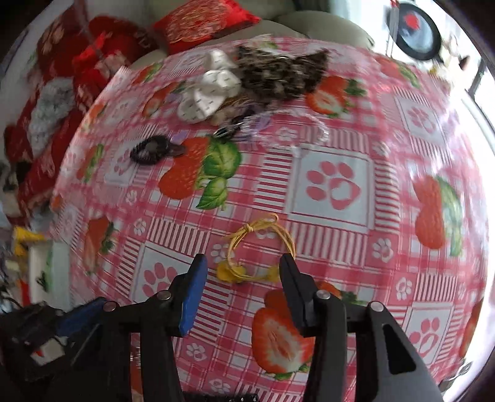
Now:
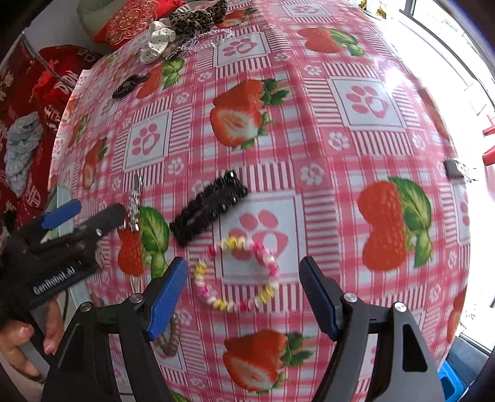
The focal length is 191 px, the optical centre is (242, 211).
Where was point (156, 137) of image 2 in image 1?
hidden
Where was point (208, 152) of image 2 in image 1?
[238, 362]
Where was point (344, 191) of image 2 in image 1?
out of view
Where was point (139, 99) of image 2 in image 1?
[162, 195]
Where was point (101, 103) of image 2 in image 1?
[119, 143]
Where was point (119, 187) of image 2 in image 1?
hidden
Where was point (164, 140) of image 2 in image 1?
hidden
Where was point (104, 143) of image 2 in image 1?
[110, 230]
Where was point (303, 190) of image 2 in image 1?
out of view
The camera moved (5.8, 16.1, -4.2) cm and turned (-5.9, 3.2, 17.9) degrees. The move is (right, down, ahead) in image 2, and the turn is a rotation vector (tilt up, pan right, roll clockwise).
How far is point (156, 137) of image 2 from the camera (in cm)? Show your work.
Same point in image 1: hidden, so can't triangulate
Depth by eye: about 19.4 cm
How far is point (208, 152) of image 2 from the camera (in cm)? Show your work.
Same point in image 1: (238, 362)
Lens distortion: too large to triangulate
Depth by eye: about 17.2 cm
